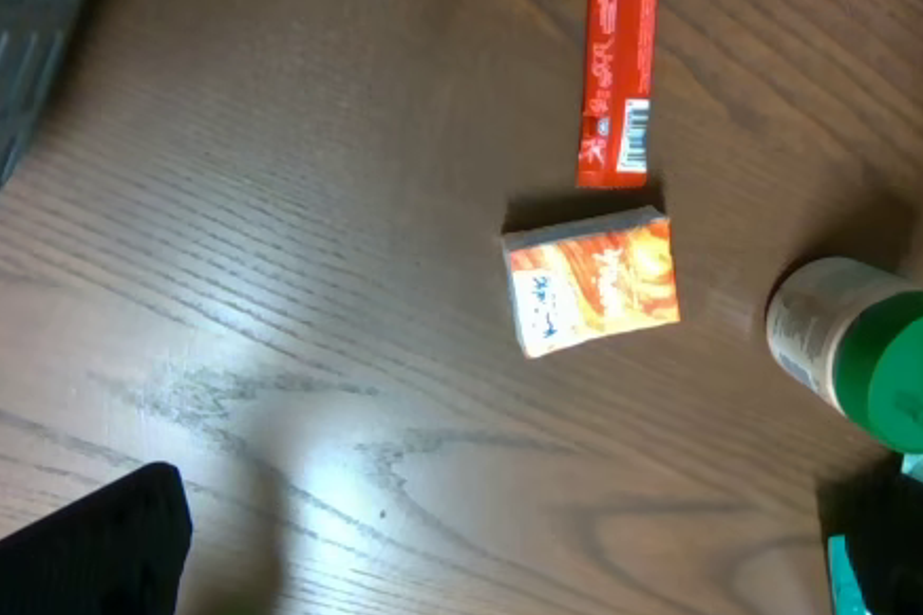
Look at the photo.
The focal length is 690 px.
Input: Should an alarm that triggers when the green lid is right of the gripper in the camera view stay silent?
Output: no
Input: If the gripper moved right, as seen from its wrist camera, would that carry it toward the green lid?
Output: yes
